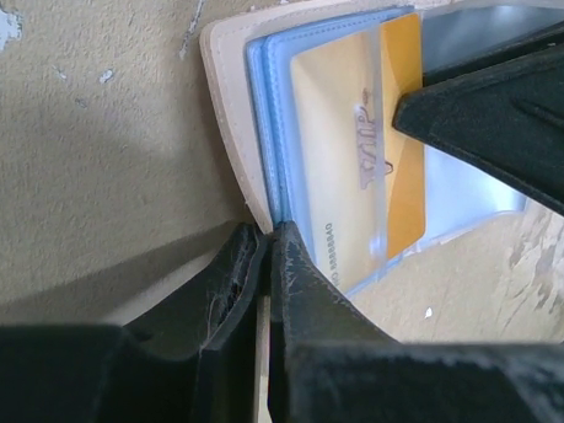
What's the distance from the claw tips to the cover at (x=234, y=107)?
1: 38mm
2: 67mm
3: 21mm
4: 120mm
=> 1
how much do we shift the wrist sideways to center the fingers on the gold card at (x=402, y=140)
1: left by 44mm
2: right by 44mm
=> 2
